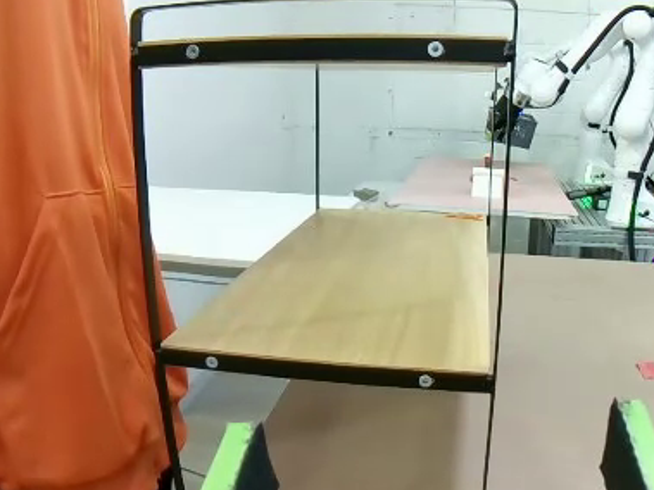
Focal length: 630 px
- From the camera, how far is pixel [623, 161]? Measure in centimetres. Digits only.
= 189.6
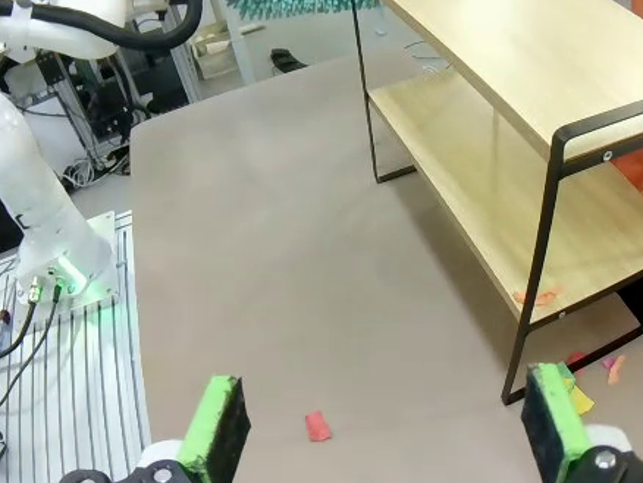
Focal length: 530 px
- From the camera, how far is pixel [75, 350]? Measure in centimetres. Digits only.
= 86.3
